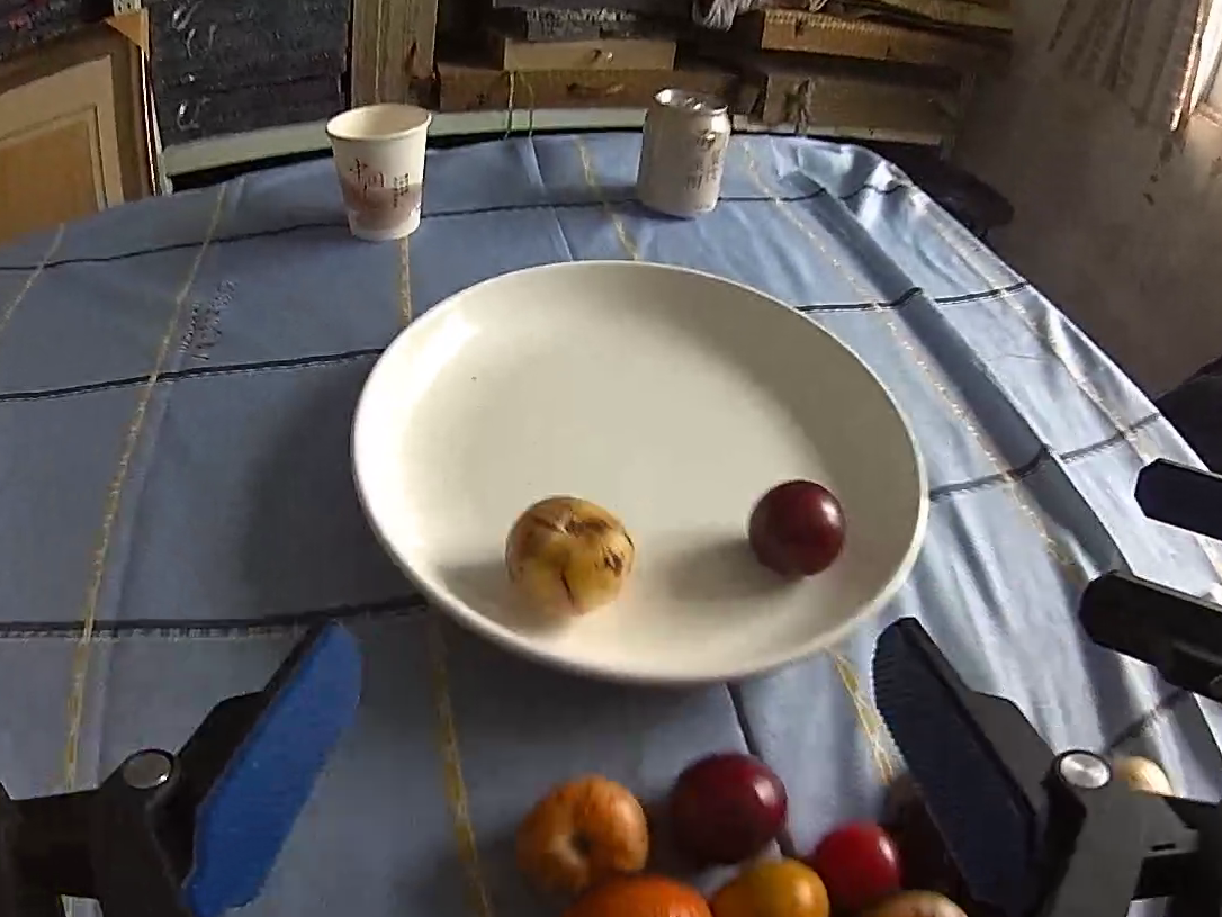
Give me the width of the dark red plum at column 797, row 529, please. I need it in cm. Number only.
3.9

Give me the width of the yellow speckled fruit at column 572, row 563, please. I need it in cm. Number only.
4.4

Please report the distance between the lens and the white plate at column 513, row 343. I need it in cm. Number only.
36.2

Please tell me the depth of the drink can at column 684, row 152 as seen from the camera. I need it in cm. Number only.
47.6

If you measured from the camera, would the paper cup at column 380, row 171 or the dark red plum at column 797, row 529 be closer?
dark red plum

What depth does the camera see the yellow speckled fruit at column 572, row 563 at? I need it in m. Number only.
0.232

